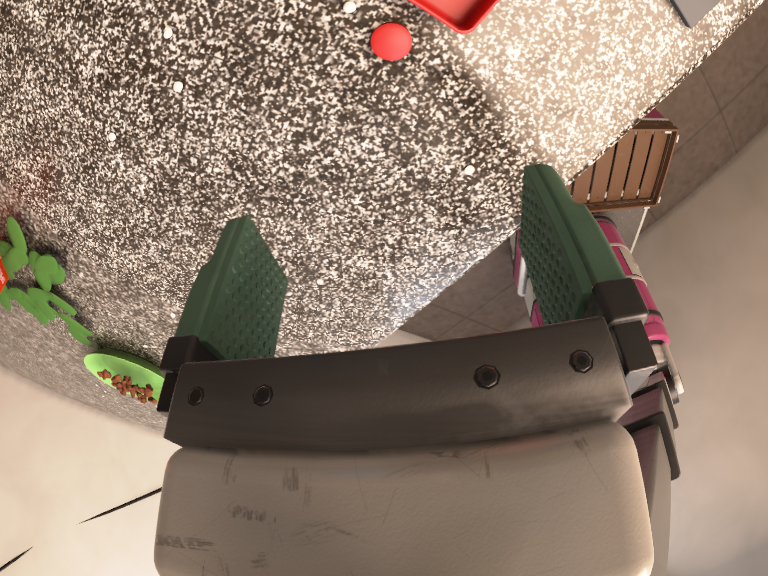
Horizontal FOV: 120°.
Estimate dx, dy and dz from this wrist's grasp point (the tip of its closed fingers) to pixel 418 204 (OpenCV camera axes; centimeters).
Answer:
(3.4, -6.7, 25.0)

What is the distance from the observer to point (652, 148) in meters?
0.932

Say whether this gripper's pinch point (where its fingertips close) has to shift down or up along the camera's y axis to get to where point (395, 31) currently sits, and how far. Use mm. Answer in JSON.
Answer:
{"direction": "up", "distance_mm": 172}

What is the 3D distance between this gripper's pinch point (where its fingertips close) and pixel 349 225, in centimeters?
28.1

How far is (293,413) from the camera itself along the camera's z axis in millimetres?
65

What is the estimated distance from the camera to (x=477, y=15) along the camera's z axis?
212mm

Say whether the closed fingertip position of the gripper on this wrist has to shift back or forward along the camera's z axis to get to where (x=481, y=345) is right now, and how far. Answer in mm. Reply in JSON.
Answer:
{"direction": "back", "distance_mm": 64}

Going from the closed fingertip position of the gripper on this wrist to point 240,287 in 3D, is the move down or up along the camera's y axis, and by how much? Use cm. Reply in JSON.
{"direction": "down", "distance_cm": 2.1}

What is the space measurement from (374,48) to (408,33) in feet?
0.095

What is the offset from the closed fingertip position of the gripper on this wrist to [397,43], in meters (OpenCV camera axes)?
(0.008, -0.166, 0.109)

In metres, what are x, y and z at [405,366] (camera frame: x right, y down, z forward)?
(0.004, 0.014, 0.066)

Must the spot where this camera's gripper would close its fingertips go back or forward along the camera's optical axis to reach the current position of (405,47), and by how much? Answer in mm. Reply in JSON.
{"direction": "forward", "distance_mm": 112}

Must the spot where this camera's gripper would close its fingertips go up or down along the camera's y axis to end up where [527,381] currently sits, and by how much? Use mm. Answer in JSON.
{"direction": "down", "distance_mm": 38}

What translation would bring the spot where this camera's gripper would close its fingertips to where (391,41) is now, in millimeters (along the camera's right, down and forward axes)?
(4, -167, 108)

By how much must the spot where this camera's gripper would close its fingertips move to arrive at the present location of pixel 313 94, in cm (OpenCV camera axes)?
(-6.3, -14.5, 15.2)

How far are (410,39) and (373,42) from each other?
29 mm

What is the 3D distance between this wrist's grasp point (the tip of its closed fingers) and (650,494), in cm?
21.0

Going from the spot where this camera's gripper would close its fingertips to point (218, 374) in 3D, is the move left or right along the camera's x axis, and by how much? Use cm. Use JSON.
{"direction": "left", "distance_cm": 3.9}

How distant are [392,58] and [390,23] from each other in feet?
0.097

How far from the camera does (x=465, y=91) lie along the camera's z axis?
0.279 metres
